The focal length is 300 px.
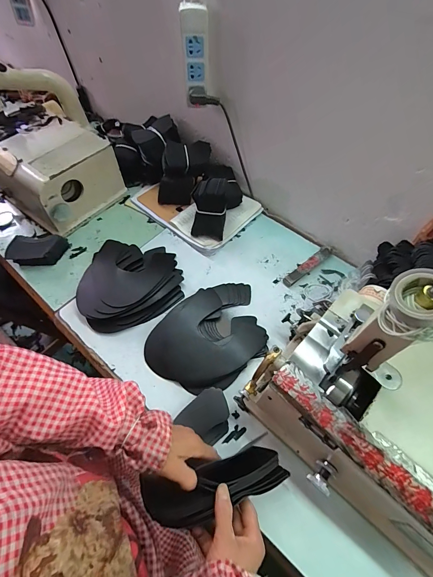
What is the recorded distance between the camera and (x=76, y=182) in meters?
0.736

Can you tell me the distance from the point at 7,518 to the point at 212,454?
0.261 metres

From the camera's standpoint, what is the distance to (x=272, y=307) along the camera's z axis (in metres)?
0.640

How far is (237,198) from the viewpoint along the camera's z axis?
28.93 inches

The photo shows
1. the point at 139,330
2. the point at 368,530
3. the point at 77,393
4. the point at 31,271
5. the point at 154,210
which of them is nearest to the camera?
the point at 77,393

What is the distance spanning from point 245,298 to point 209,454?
0.327 metres

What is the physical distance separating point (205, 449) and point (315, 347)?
0.216 meters

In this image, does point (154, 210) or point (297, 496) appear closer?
point (297, 496)

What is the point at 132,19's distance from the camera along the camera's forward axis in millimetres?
706

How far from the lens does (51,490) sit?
267 millimetres

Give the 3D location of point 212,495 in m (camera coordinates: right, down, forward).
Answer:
(-0.005, 0.270, 0.386)

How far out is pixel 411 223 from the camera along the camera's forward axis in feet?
1.783

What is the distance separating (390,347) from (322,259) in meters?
0.404

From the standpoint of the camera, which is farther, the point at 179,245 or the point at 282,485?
the point at 179,245

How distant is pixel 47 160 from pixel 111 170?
14.1 cm

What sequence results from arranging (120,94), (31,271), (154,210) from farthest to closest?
(120,94) > (154,210) > (31,271)

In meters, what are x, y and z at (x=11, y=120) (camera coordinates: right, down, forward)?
(-0.522, -0.428, 0.753)

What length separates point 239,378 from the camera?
56.8cm

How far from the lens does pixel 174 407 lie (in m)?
0.526

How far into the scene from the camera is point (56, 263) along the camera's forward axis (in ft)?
2.309

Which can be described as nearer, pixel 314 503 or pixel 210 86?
pixel 314 503

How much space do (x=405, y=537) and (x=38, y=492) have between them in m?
0.469

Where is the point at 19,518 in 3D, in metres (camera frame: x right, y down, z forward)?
(-0.147, 0.170, 0.220)
